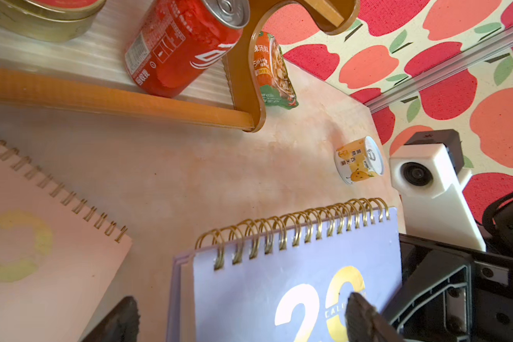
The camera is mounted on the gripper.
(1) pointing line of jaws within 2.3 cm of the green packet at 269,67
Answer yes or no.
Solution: no
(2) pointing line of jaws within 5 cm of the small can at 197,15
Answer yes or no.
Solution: no
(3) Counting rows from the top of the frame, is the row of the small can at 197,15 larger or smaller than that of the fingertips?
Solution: The row number is smaller for the small can at 197,15.
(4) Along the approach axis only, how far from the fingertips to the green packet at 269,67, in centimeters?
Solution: Measured along the approach axis, the fingertips are short of the green packet at 269,67 by 34.1 cm.
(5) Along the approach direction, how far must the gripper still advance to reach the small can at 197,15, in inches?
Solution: In the pointing direction, the distance still to close between the jaws and the small can at 197,15 is 5.4 in.
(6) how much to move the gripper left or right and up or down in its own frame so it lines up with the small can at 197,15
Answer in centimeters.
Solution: To center the small can at 197,15 on the tool axis, the gripper moves 2.7 cm left and 9.0 cm up.
